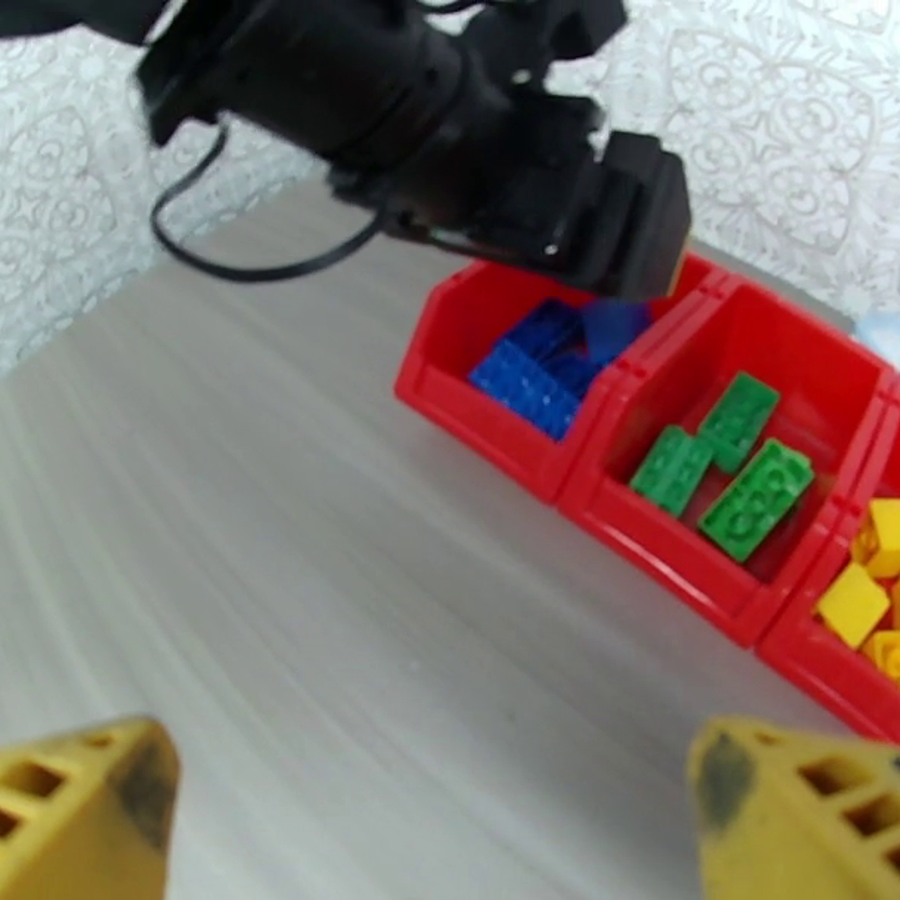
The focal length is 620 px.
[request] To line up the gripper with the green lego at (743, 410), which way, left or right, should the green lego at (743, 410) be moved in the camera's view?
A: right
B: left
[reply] B
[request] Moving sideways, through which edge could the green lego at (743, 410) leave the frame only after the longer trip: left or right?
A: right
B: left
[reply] B
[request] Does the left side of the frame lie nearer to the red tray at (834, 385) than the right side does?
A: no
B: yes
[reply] A
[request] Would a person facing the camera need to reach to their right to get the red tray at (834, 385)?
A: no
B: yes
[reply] A
